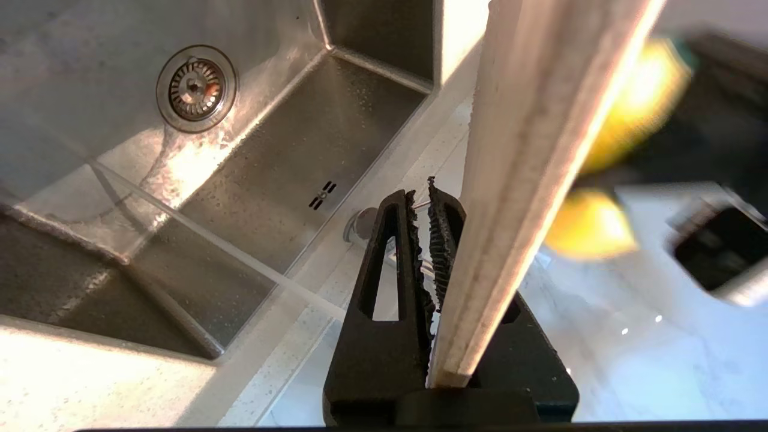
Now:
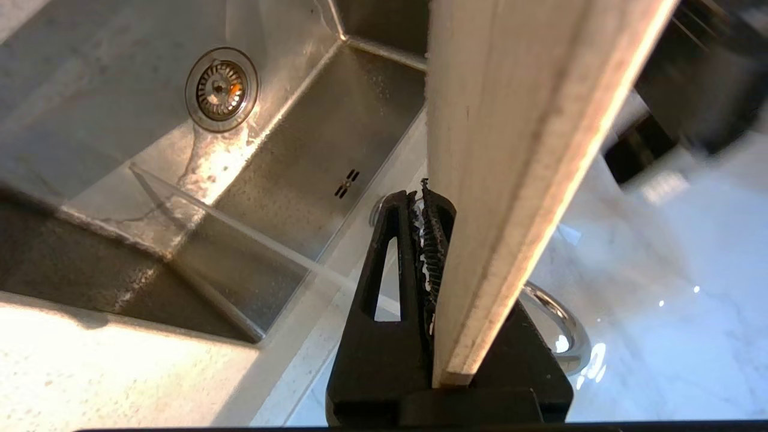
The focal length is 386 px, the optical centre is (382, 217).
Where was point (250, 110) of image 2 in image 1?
[226, 113]
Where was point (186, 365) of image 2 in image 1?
[130, 382]
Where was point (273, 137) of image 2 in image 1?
[248, 142]
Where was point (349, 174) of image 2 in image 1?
[325, 186]
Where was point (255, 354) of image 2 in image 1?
[212, 371]
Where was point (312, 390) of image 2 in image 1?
[271, 411]
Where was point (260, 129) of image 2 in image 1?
[236, 133]
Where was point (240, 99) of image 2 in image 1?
[216, 100]
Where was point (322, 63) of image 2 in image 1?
[305, 71]
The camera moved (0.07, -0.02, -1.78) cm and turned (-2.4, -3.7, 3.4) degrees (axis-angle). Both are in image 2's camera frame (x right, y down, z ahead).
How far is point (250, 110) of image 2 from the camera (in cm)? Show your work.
Same point in image 1: (226, 113)
Lens distortion: small
Corrected for the turn = (226, 113) rotated by (2.4, 3.7, -3.4) degrees = (246, 107)
Shift in x = 246 - 250 = -4 px, too small to triangulate
Depth by eye ~ 58.0 cm
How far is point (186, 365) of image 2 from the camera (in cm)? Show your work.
Same point in image 1: (130, 382)
Lens distortion: small
Corrected for the turn = (130, 382) rotated by (2.4, 3.7, -3.4) degrees = (177, 371)
Shift in x = 177 - 186 = -9 px, too small to triangulate
Depth by eye ~ 37.1 cm
